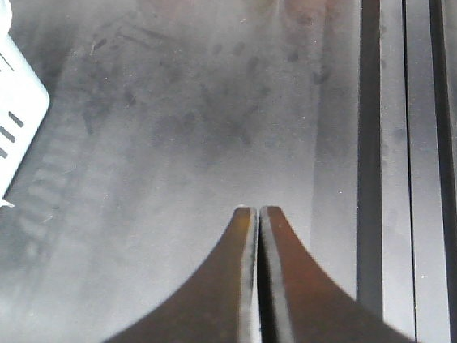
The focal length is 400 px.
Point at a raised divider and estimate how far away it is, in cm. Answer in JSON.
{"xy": [393, 116], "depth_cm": 36.1}
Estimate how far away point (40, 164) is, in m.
0.403
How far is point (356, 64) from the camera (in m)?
0.466
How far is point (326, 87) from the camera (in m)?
0.452
